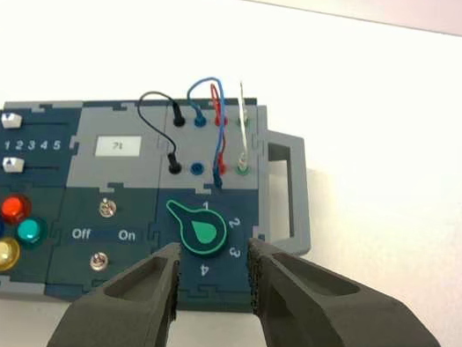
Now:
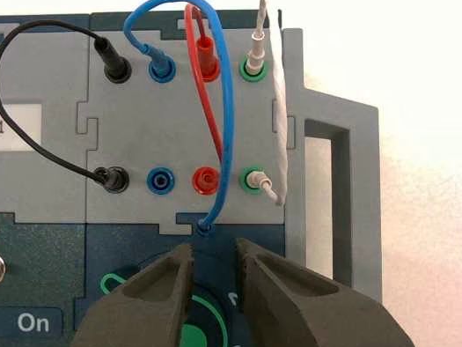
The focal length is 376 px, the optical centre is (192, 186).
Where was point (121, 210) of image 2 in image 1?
[176, 182]
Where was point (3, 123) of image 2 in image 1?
[122, 144]
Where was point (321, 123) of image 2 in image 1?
[276, 145]
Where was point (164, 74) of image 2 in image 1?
[201, 123]
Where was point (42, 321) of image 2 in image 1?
[131, 234]
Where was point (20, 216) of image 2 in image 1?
[126, 184]
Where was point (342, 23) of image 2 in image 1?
[299, 113]
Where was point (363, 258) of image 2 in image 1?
[299, 206]
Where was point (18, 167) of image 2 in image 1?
[127, 163]
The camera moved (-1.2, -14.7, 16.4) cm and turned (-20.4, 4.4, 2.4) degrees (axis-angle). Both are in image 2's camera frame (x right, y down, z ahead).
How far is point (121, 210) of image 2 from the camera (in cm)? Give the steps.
In image 1: (176, 182)
Lens distortion: small
Corrected for the turn = (176, 182) rotated by (20.4, -4.4, -2.4) degrees = (141, 42)
Disparity in y = 42 - 210 = -168 px
Pixels from centre = 42 - 186 = -144 px
Depth = (focal length * move down - pixels from centre * move ahead) / disparity = (376 * (-14.7) - (-144) * 16.4) / (-168) = (-5527.2 - (-2361.6)) / (-168) = -3165.6 / (-168) = 18.8 cm
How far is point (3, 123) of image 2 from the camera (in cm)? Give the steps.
In image 1: (122, 144)
Lens distortion: small
Corrected for the turn = (122, 144) rotated by (20.4, -4.4, -2.4) degrees = (77, -2)
Disparity in y = -2 - 123 = -125 px
Pixels from centre = -2 - 186 = -188 px
Depth = (focal length * move down - pixels from centre * move ahead) / disparity = (376 * (-14.7) - (-188) * 16.4) / (-125) = (-5527.2 - (-3083.2)) / (-125) = -2444 / (-125) = 19.6 cm
